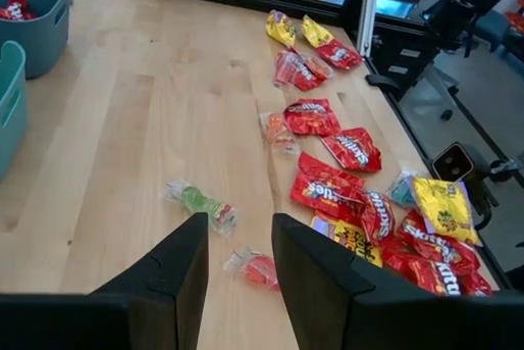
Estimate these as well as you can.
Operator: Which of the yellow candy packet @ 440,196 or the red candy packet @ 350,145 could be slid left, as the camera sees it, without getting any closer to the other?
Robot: The red candy packet.
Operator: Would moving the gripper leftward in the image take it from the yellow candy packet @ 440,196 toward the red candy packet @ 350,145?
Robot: Yes.
